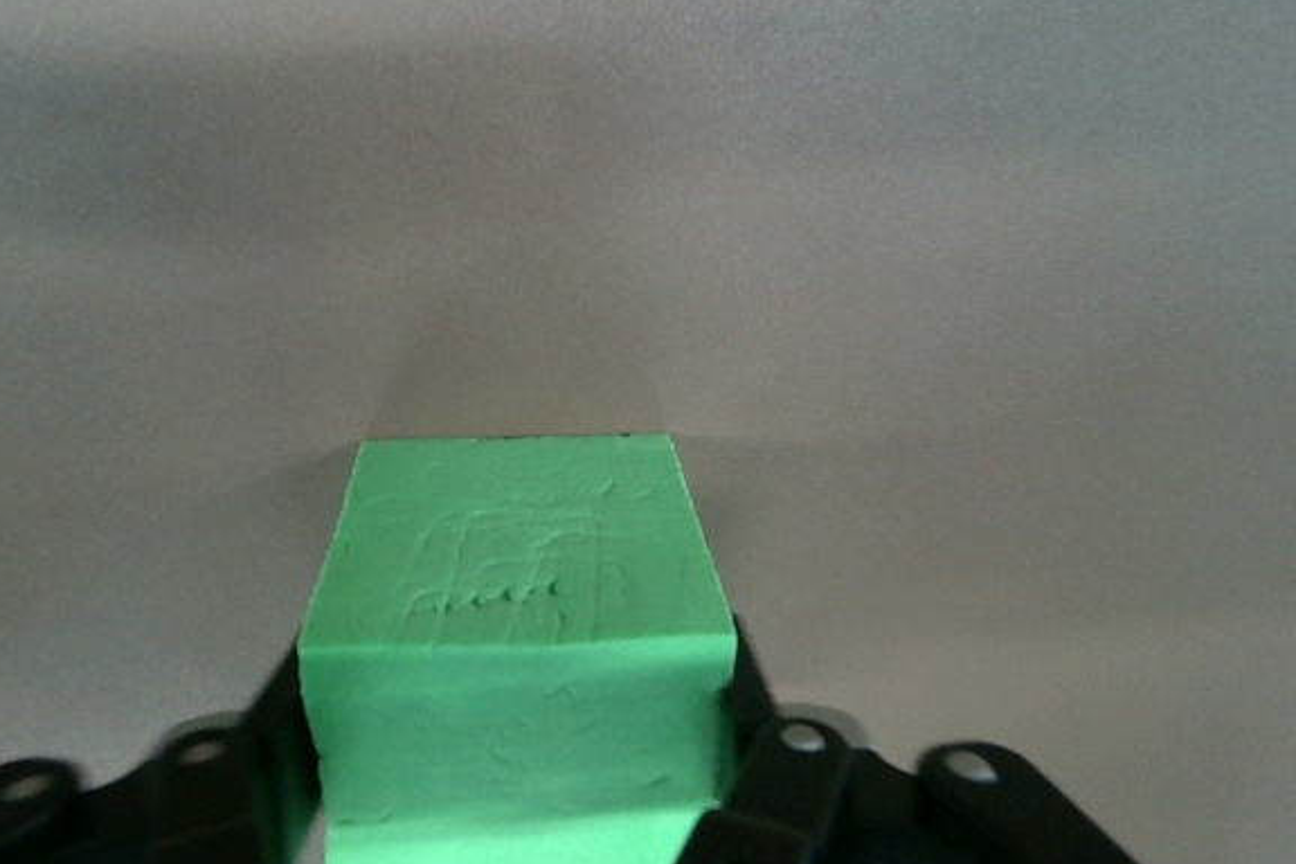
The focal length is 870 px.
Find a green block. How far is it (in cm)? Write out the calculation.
Location: (518, 635)
Edge pixels: (300, 652), (734, 652)
Size in the image = 734 − 300 = 434 px
Actual size ≈ 6.0 cm
Depth = focal length × actual size / size in the image = 870 × 6.0 / 434 = 12.0 cm
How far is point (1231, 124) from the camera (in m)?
0.16
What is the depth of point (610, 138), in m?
0.15
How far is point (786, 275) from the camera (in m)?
0.17
